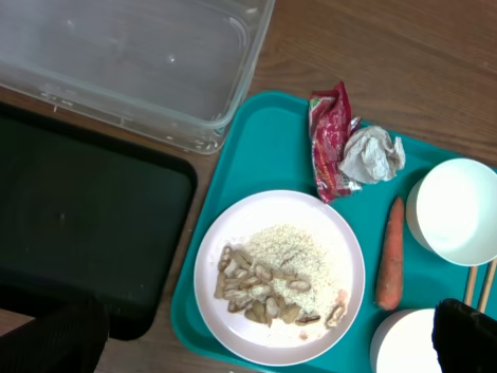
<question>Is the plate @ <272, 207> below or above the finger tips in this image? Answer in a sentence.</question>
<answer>In the image, the plate @ <272, 207> is above the finger tips.</answer>
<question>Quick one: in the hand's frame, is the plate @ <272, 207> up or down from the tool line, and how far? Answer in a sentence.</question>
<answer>Go 4.4 inches down.</answer>
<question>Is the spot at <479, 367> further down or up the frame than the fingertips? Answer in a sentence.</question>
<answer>In the frame, the spot at <479, 367> appears further down.</answer>
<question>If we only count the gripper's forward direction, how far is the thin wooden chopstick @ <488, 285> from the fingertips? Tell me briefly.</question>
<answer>Looks like 10.0 inches.</answer>
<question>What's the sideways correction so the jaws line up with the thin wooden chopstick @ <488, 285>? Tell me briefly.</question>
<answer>Estimate: 10.5 inches right.</answer>
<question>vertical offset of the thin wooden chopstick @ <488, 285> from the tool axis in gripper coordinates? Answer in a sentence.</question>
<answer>It's 8.5 inches down.</answer>
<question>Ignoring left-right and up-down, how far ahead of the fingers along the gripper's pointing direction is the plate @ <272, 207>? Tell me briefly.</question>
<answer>10.5 inches.</answer>
